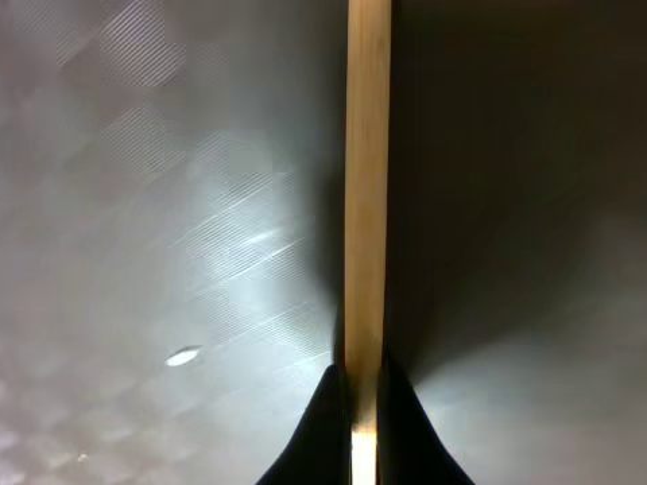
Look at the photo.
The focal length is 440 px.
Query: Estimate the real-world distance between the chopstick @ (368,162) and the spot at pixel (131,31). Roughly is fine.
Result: 5cm
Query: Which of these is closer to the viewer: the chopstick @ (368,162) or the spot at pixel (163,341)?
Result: the chopstick @ (368,162)
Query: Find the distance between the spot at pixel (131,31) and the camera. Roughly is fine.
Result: 8cm
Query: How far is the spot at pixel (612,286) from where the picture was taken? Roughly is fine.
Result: 8cm
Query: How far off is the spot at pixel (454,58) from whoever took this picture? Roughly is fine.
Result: 7cm
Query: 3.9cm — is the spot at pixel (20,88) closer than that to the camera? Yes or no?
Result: no
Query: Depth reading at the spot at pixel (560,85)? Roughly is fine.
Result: 7cm
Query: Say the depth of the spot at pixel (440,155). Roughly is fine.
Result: 7cm
